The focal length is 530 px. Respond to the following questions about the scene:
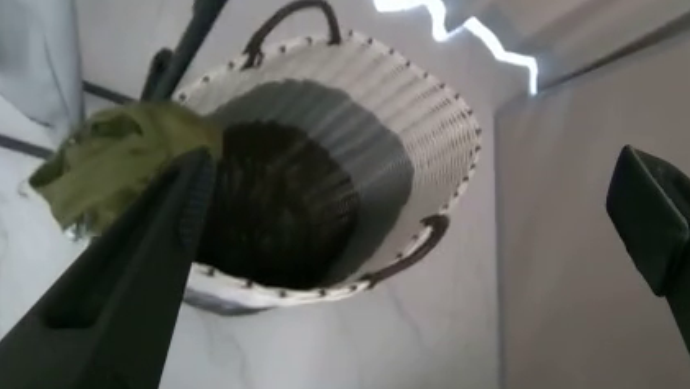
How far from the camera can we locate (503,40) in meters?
1.554

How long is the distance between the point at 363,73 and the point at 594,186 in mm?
692

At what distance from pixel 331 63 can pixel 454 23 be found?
2.638 feet

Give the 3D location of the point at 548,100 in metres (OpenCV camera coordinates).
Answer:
(0.540, -0.249, 1.372)

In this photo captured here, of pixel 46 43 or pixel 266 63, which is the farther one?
pixel 266 63

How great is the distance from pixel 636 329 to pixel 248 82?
0.882m

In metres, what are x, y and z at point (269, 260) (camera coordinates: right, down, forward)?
(-0.144, 0.125, 1.033)

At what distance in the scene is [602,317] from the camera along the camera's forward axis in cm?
109.4

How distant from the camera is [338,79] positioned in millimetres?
827

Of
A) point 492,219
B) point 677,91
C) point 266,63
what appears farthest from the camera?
point 492,219

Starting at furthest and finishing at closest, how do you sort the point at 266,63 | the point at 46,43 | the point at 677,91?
the point at 677,91 → the point at 266,63 → the point at 46,43

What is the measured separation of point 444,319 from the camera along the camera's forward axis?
1.227 meters

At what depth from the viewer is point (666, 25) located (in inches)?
52.57

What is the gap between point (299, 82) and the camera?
0.827 metres

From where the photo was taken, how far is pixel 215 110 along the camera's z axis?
2.424ft

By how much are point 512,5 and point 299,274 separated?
37.98 inches

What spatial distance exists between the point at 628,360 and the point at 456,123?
2.035 feet

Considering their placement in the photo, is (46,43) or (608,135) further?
(608,135)

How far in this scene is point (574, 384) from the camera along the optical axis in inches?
43.84

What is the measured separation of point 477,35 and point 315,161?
31.12 inches

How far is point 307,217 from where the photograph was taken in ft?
3.563

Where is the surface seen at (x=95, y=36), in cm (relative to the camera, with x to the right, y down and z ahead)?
(-46.7, -29.6, 100.5)

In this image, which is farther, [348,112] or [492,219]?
[492,219]
